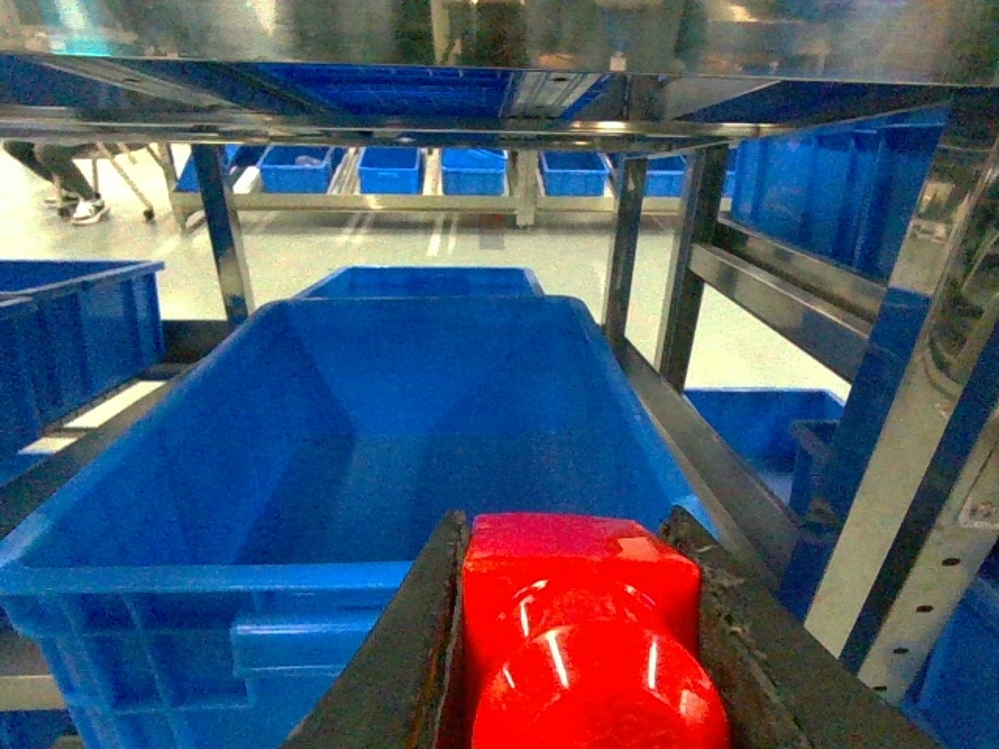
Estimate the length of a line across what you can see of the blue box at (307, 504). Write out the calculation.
Actual size ≈ 43.3 cm
Edges: (45, 655), (602, 337)
Apparent size = √((602 - 45)² + (655 - 337)²) = 641 px
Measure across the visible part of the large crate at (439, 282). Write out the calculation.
Actual size ≈ 32.9 cm
Edges: (319, 282), (537, 282)
Apparent size = 537 - 319 = 218 px
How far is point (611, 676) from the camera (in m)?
0.064
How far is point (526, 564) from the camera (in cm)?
7.9
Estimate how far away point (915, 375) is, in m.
0.330
